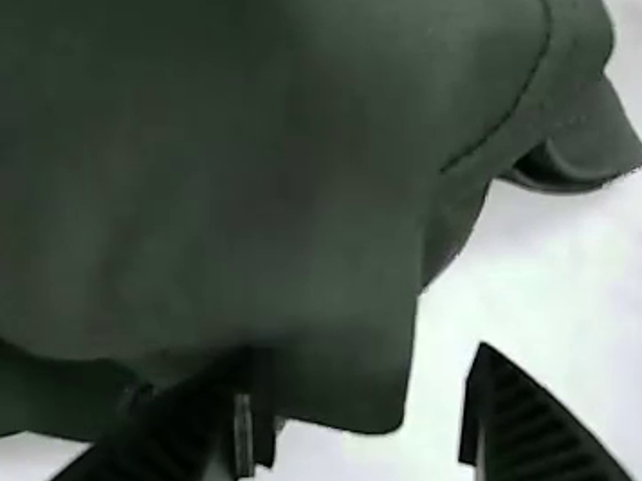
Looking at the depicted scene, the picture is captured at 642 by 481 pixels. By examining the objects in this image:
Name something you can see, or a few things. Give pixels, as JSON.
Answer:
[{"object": "dark shirt", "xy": [134, 98]}]

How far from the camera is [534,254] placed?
0.577 feet

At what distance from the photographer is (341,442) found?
0.631 ft

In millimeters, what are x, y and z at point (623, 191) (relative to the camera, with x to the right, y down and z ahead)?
(62, -10, 172)

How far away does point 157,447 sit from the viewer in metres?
0.10

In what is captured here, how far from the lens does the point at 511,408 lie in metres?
0.11

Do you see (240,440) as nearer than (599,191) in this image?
Yes

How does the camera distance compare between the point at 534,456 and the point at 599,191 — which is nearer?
the point at 534,456

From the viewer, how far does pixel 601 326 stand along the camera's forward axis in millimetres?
180

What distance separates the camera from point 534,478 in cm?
9.8

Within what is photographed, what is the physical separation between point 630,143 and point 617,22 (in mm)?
24

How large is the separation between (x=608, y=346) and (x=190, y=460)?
0.11 m

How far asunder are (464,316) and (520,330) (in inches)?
0.50

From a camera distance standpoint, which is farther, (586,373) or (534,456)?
(586,373)

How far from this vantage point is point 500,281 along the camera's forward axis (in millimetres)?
178

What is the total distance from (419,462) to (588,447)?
3.69 inches

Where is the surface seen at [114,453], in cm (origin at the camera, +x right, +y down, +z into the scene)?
(-2.6, 2.7, 10.3)

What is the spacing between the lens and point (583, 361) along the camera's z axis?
7.21 inches
